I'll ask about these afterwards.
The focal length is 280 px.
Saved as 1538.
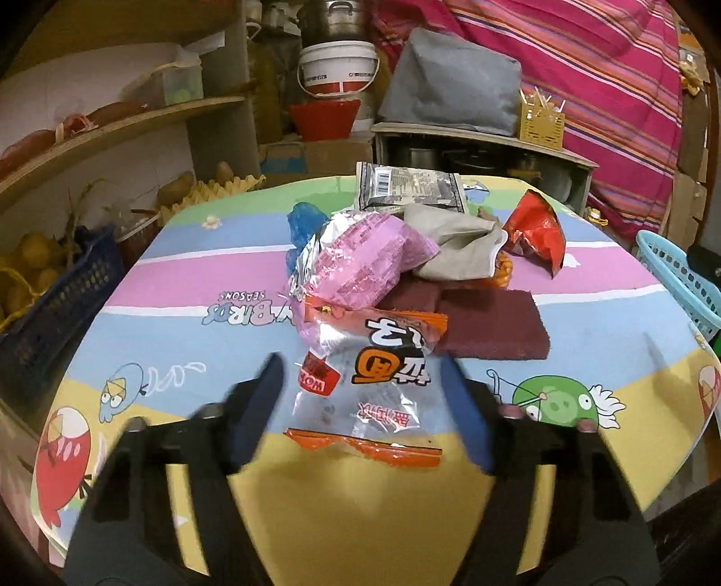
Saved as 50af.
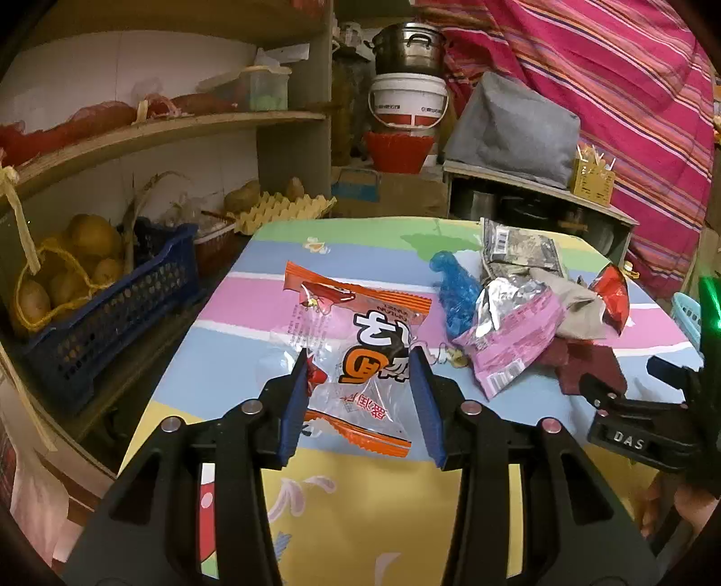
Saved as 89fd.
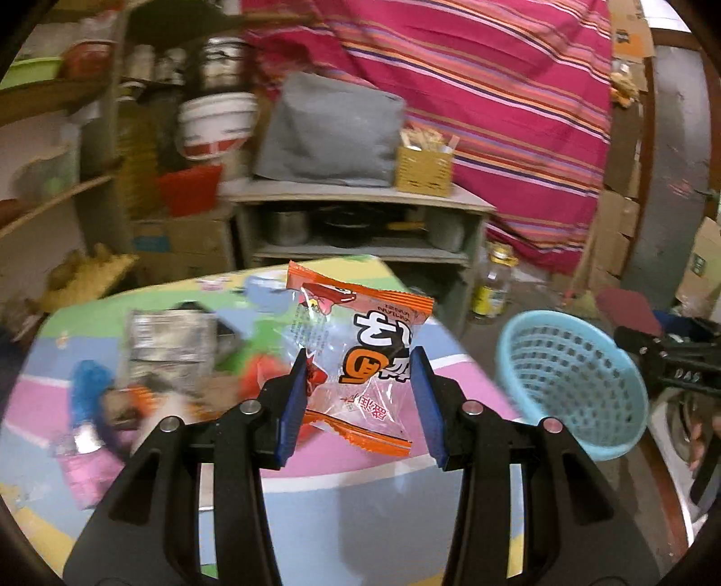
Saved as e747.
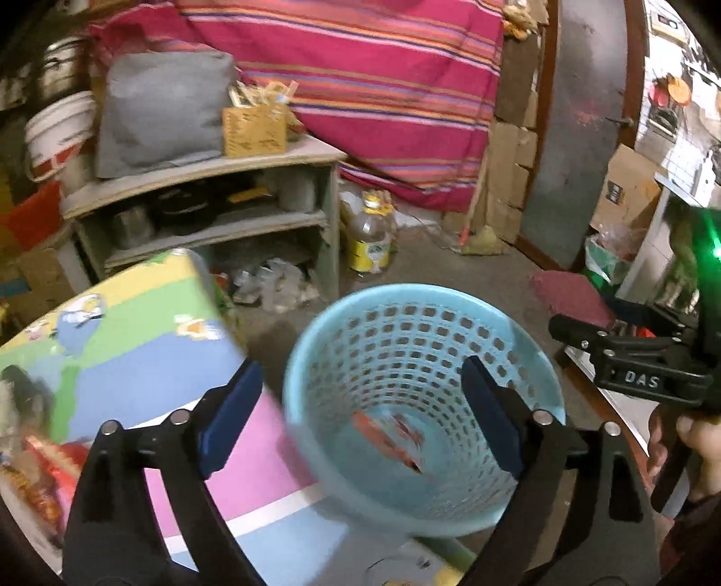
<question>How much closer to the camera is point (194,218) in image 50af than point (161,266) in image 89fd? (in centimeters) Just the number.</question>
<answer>21.9</answer>
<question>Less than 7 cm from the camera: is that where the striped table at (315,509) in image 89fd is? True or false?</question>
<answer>False</answer>
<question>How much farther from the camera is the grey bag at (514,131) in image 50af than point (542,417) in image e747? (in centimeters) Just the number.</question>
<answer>67.3</answer>
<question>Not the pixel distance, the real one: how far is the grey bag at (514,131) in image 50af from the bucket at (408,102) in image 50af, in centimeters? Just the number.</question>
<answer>39.5</answer>
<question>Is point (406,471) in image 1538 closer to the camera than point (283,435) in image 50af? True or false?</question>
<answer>False</answer>
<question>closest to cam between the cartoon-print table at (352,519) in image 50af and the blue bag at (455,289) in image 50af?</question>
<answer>cartoon-print table</answer>
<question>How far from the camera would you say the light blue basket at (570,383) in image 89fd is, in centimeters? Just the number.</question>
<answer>35.9</answer>
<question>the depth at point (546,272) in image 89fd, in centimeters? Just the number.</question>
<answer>142.8</answer>
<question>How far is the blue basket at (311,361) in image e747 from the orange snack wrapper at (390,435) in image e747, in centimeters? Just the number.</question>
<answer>23.1</answer>
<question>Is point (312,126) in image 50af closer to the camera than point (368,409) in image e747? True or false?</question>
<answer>False</answer>
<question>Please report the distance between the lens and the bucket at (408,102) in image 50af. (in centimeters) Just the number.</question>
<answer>84.7</answer>
